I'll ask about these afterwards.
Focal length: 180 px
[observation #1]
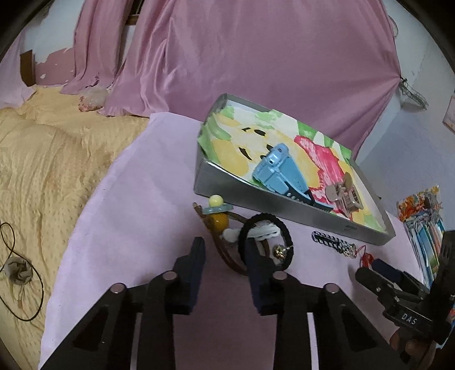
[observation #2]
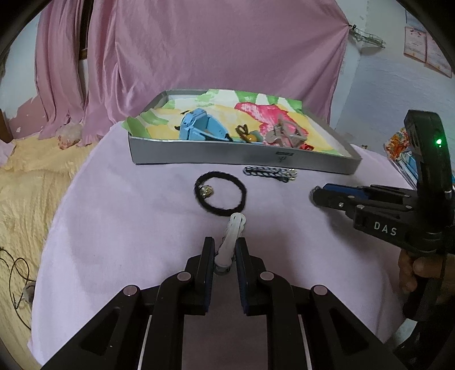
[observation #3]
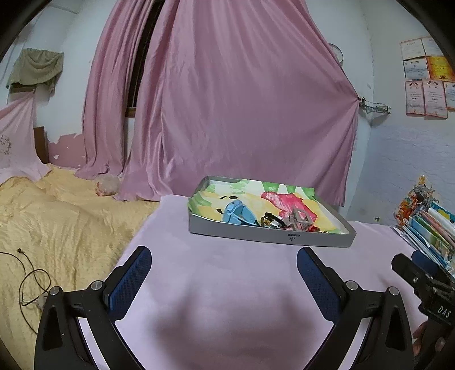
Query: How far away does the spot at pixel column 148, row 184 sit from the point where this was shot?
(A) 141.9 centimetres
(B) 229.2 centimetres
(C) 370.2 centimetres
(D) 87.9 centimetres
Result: D
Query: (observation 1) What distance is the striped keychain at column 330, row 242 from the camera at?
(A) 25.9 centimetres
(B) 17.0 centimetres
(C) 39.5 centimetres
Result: B
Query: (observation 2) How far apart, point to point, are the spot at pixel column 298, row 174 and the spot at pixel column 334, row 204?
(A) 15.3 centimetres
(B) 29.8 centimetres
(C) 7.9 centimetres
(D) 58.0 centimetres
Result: C
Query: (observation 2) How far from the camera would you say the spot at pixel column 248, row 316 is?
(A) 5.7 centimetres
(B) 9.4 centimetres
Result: B
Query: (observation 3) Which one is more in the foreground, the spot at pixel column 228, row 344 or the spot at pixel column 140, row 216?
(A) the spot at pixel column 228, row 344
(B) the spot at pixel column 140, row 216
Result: A
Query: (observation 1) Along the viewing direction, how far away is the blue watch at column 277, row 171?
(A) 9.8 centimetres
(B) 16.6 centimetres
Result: B
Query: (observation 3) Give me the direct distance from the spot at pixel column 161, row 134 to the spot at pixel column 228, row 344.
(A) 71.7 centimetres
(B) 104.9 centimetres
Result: B
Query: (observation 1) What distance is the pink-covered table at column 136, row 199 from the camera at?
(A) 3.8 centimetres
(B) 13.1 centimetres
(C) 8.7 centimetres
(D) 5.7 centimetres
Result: B
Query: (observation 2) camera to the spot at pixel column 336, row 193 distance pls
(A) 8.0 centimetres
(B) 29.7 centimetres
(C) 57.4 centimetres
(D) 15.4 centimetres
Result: D
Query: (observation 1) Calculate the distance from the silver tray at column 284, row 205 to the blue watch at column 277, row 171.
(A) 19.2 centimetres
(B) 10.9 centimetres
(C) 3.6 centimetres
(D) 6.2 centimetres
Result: C
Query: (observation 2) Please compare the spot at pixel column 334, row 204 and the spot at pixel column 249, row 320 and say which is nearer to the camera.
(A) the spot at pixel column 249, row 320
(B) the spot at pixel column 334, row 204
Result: A
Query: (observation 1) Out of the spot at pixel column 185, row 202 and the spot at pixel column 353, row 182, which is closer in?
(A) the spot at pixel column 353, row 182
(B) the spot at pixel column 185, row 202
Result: B
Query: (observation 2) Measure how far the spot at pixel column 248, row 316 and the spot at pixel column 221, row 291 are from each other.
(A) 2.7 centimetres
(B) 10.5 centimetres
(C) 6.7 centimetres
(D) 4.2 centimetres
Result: A
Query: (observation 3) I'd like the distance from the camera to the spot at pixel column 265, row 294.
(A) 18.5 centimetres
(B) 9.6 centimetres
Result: A
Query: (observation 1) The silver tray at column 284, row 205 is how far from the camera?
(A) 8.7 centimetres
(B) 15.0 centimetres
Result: B
